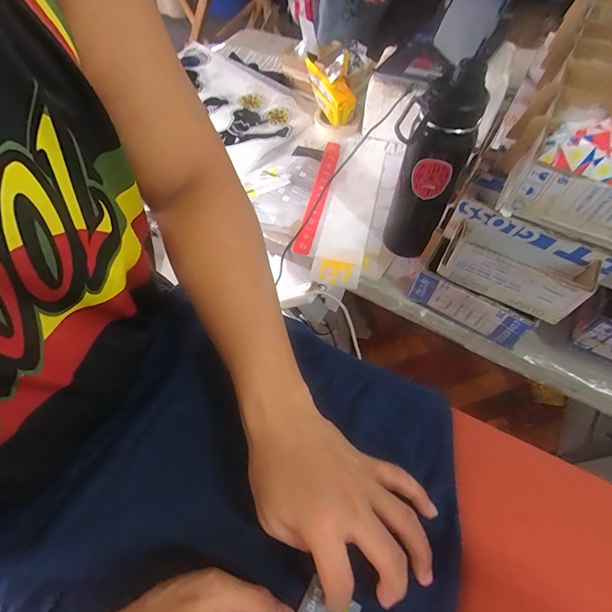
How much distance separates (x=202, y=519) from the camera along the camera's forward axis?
29.4 cm

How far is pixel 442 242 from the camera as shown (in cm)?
52.4

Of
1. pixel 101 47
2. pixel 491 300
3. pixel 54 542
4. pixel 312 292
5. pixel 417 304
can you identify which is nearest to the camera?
pixel 101 47

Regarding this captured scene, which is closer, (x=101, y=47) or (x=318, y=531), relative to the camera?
(x=101, y=47)

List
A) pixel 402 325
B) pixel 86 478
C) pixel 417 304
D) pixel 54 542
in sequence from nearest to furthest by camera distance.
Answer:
pixel 54 542, pixel 86 478, pixel 417 304, pixel 402 325

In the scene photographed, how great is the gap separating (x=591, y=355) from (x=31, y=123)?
25.35 inches

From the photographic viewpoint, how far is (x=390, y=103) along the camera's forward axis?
0.682 m

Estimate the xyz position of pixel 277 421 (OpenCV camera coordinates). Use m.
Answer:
(-0.021, 0.084, 0.265)

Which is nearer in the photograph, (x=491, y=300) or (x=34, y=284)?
(x=34, y=284)

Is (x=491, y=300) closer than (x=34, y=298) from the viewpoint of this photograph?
No

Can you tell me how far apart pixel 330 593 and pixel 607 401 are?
1.536ft

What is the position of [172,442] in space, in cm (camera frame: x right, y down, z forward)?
(-12.1, 12.4, 33.0)

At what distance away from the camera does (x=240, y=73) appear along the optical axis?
2.754ft

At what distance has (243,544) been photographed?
0.935ft

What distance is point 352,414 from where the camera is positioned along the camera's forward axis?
336mm

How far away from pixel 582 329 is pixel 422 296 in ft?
0.682

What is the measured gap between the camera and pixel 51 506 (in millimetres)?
312

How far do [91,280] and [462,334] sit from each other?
0.485 meters

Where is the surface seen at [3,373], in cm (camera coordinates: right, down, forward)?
(-17.0, 3.8, 20.3)

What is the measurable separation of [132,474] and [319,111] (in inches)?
30.42

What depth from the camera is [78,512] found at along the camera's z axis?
1.008 ft

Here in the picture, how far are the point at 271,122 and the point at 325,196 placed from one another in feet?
0.809

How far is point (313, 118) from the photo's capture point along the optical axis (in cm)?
78.7
